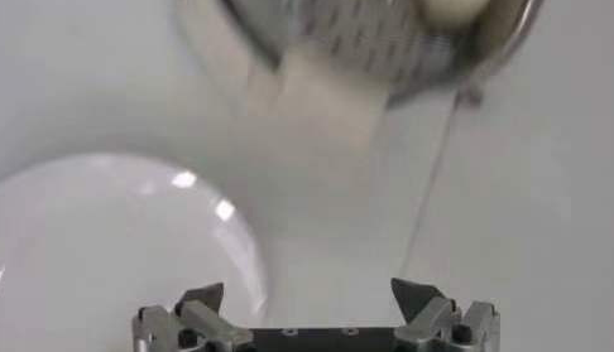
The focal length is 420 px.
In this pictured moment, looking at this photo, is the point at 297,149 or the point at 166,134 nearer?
the point at 166,134

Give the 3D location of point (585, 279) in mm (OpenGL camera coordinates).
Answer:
(489, -182, -736)

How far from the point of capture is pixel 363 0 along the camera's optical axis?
0.361m

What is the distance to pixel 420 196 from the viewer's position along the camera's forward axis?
0.579 metres

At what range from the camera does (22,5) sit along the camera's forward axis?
1.234 ft

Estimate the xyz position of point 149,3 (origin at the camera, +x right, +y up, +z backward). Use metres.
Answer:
(-0.161, 0.176, -0.425)

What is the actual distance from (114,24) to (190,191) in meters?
0.181

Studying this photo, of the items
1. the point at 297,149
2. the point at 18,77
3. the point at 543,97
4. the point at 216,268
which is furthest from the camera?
the point at 543,97

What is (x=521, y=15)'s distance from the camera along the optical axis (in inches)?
13.69

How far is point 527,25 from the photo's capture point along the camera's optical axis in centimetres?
34.5

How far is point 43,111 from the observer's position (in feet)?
1.258

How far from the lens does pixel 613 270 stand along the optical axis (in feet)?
2.531

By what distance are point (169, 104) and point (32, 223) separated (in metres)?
0.175

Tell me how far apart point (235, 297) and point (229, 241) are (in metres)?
0.064

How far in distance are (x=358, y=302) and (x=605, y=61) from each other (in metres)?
0.597

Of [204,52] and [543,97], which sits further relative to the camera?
[543,97]

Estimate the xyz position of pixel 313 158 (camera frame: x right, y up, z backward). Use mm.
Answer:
(8, 21, -509)

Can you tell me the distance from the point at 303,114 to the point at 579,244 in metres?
0.660

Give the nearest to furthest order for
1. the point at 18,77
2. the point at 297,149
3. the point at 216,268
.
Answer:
the point at 18,77 < the point at 216,268 < the point at 297,149

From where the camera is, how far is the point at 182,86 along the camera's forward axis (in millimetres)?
440

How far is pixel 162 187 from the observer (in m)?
0.415

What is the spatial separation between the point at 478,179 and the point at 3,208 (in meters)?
0.585
